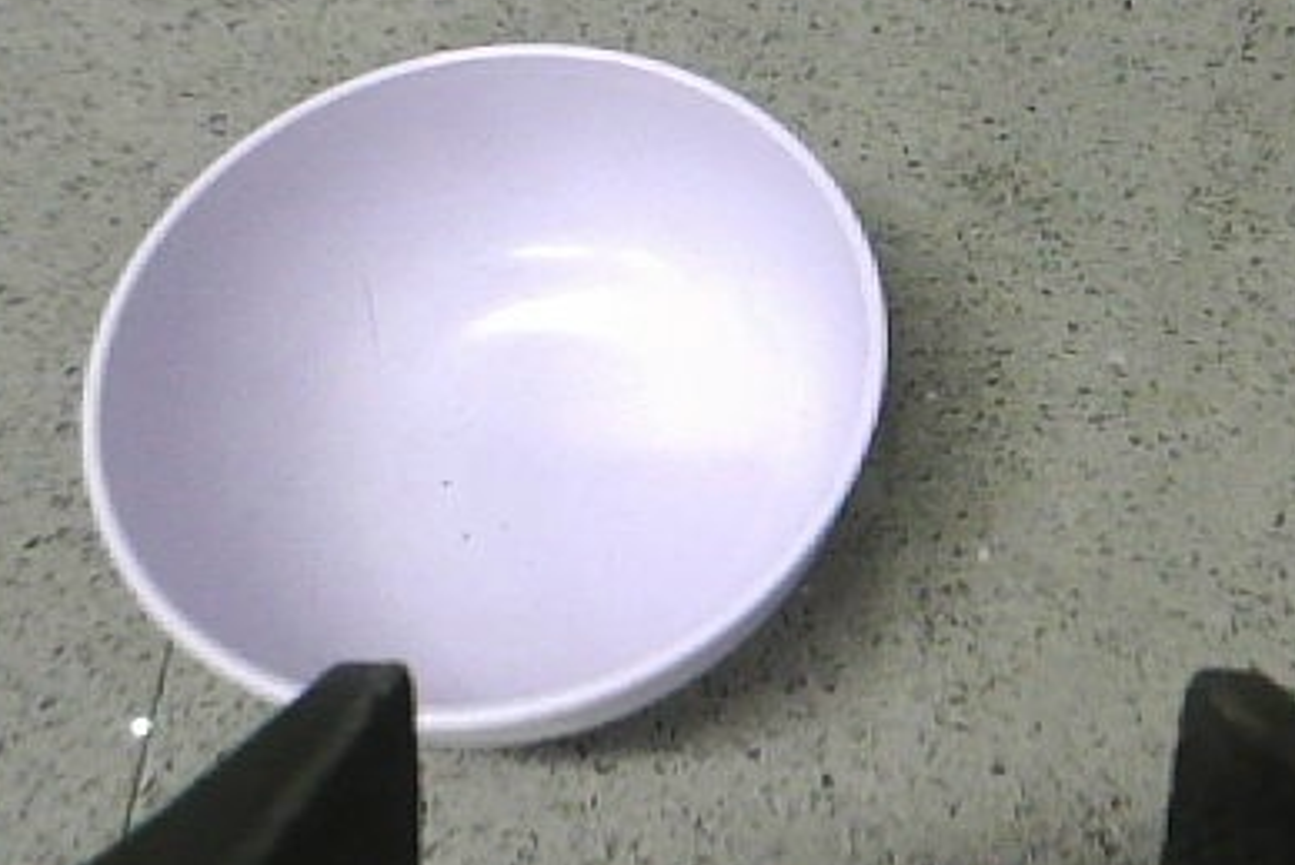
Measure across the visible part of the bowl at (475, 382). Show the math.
Actual size ≈ 13.3 cm
Edges: (112, 296), (855, 474)
Size in the image = sqrt((855 - 112)^2 + (474 - 296)^2) = 764 px
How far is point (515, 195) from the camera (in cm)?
32.6
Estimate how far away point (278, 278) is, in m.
0.31
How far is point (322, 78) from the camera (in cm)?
38.9
